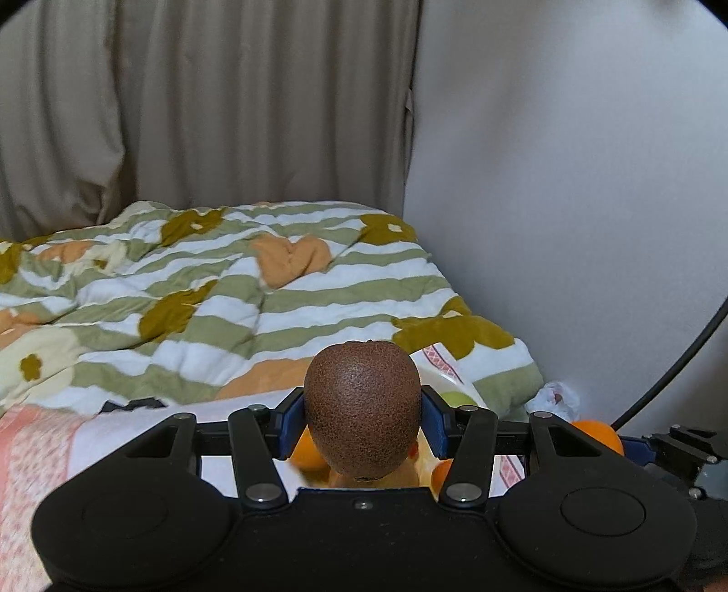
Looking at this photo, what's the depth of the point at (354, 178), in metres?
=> 1.380
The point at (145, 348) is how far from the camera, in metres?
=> 0.607
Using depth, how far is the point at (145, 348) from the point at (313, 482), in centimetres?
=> 55.0
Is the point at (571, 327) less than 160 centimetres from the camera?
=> yes
